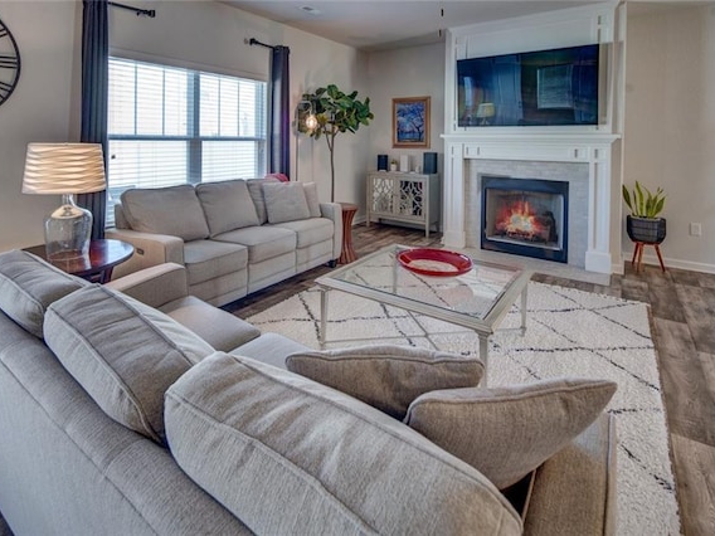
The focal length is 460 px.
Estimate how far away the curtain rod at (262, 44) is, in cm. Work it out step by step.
Opposite edges: (247, 40), (275, 47)
True span ≈ 29.6 cm
Span in pixels = √((275 - 247)² + (47 - 40)²) = 29 px
Depth = focal length · true span / span in pixels = 460 · 29.6 / 29 = 469.5 cm
